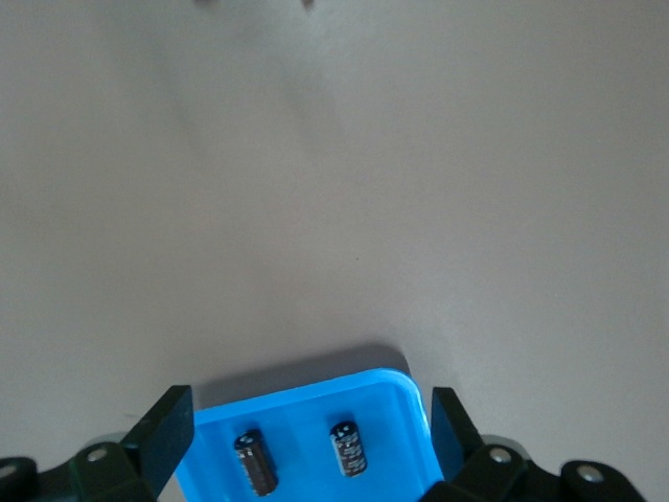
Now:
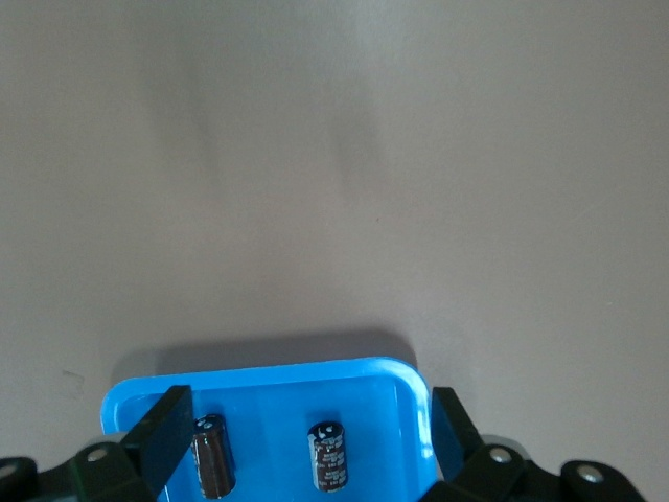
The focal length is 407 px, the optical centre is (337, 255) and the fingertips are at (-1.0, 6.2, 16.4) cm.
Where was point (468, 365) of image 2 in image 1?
[452, 365]
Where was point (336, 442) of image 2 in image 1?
[352, 438]
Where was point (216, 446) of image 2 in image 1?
[259, 455]
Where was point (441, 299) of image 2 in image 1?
[421, 314]
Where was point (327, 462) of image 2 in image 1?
[348, 455]
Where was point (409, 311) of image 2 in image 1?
[395, 324]
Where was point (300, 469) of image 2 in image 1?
[329, 463]
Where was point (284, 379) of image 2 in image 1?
[304, 397]
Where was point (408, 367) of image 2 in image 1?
[402, 374]
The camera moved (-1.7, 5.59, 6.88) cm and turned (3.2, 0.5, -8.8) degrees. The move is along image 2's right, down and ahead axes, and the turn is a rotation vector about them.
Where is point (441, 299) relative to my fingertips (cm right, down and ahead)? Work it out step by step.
In image 1: (421, 314)
Lens distortion: small
Corrected for the turn = (421, 314) rotated by (-3.2, -0.5, 8.8) degrees = (406, 349)
Parallax in y = 349 - 299 = 50 px
Pixels from centre = 349 - 255 = 94 px
Depth = (focal length * move down - pixels from centre * move ahead) / parallax = (407 * 5.59 - 94 * 6.88) / 50 = (2275.13 - 646.72) / 50 = 1628.41 / 50 = 32.6 cm
Right of the camera = (x - centre x) * depth / focal length = (441 - 337) * 32.6 / 407 = 8.3 cm
Down from the camera = (y - centre y) * depth / focal length = (299 - 255) * 32.6 / 407 = 3.5 cm
From the fingertips = (right, down, depth) - fingertips = (8.3, 3.5, 32.6) - (-1.0, 6.2, 16.4) = (9.3, -2.7, 16.2) cm
Between the fingers? no
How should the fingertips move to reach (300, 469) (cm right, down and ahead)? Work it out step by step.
In image 1: (329, 463)
Lens distortion: small
Corrected for the turn = (329, 463) rotated by (-3.2, -0.5, 8.8) degrees = (291, 488)
Parallax in y = 488 - 469 = 19 px
Pixels from centre = 488 - 255 = 233 px
Depth = (focal length * move down - pixels from centre * move ahead) / parallax = (407 * 5.59 - 233 * 6.88) / 19 = (2275.13 - 1603.04) / 19 = 672.09 / 19 = 35.4 cm
Right of the camera ≈ -3.3 cm
Down from the camera ≈ 18.8 cm
From the fingertips = (right, down, depth) - fingertips = (-3.3, 18.8, 35.4) - (-1.0, 6.2, 16.4) = (-2.3, 12.6, 19.0) cm
Between the fingers? no
